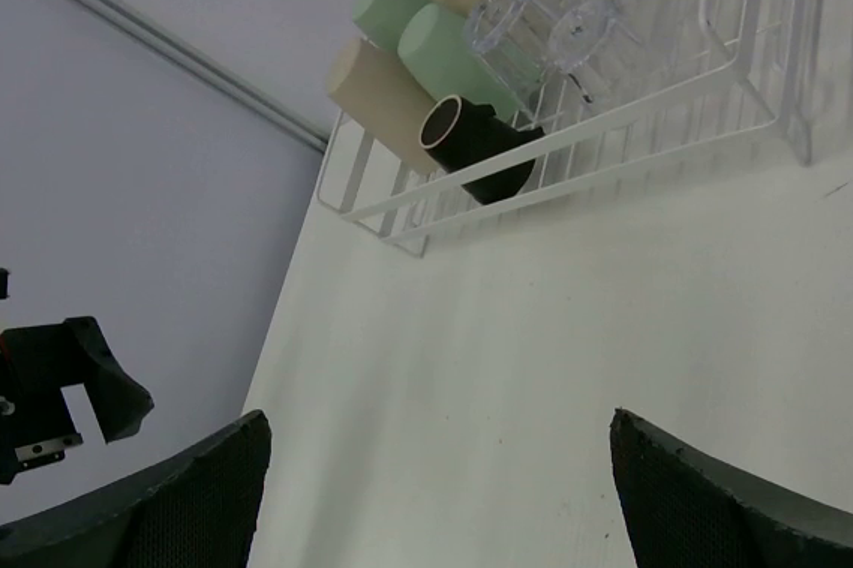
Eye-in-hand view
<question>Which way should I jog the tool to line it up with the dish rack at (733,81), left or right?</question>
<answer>right</answer>
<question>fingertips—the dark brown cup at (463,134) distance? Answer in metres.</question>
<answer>0.357 m</answer>
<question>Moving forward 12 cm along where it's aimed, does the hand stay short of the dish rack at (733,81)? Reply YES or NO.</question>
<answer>YES</answer>
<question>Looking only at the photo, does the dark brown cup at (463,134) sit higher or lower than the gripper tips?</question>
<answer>higher</answer>
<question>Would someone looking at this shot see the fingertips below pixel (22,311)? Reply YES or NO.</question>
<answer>YES</answer>
